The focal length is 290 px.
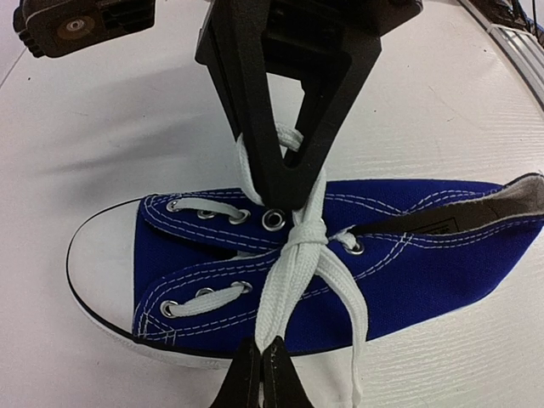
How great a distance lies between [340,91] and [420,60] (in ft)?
0.646

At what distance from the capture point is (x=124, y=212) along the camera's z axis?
13.6cm

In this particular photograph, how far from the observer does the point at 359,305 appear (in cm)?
10.2

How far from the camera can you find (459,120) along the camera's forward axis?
0.195 metres

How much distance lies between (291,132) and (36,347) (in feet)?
0.722

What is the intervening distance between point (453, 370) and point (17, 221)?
341 mm

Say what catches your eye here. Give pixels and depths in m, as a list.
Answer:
- crossed knot (306,230): 0.102 m

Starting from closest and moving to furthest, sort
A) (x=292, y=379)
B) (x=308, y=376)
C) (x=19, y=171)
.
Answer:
(x=292, y=379) → (x=308, y=376) → (x=19, y=171)

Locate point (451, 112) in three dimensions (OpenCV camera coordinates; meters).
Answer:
(0.155, -0.072, 0.199)

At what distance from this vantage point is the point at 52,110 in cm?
24.4

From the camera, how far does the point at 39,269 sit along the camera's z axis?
0.169 meters

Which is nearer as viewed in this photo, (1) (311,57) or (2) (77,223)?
(1) (311,57)

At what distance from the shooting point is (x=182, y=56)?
0.252 meters

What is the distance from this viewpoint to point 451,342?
0.426ft

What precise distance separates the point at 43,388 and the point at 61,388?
19mm

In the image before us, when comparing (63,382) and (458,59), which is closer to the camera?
(63,382)

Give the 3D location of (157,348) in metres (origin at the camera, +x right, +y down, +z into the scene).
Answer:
(-0.050, 0.070, 0.118)

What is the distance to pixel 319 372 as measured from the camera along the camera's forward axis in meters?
0.132
